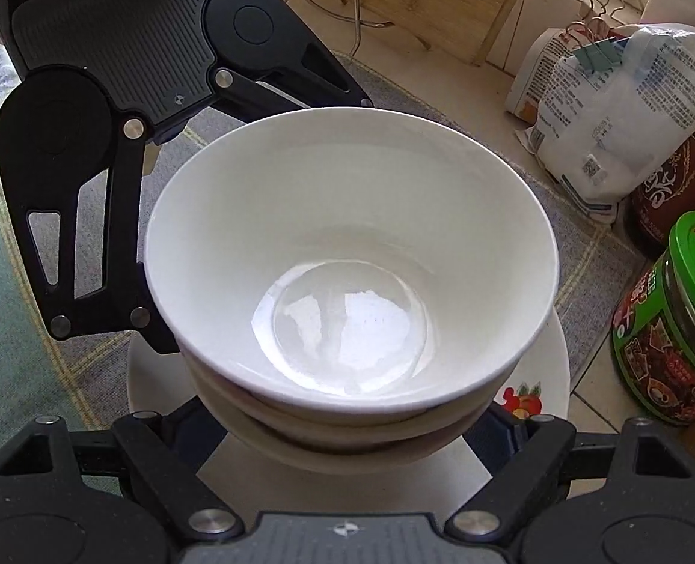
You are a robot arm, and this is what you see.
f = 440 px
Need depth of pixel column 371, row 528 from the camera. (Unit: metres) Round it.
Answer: Around 0.05 m.
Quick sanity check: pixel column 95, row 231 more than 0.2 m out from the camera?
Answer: Yes.
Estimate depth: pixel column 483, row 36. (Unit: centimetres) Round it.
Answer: Maybe 28 cm.
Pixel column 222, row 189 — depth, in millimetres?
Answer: The camera is 127 mm from pixel column 222, row 189.
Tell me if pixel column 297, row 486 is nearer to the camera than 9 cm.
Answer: No.
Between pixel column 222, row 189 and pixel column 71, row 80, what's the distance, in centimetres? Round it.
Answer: Around 7 cm, point to point.
